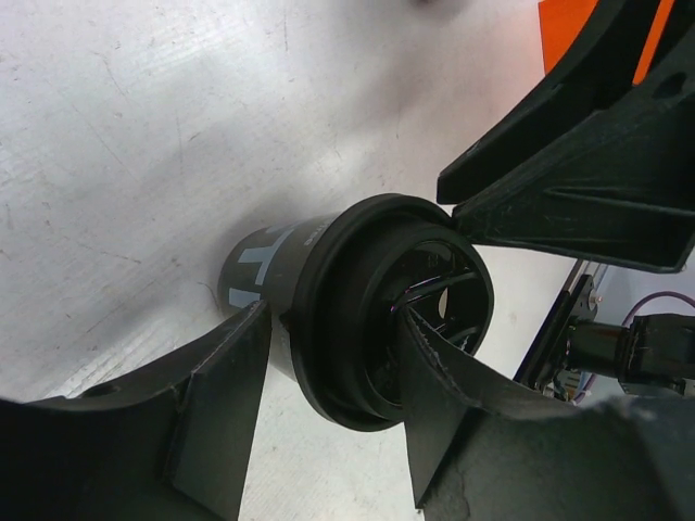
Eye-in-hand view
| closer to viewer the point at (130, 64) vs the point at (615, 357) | The point at (130, 64) |
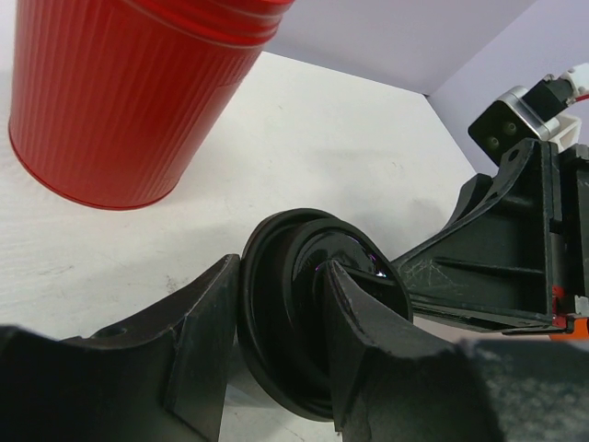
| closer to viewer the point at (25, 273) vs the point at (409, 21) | The point at (25, 273) |
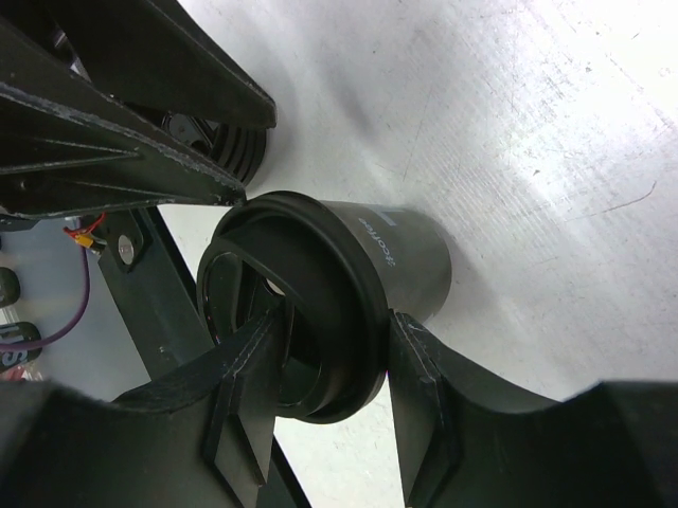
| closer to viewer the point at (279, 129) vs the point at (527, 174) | The point at (527, 174) |
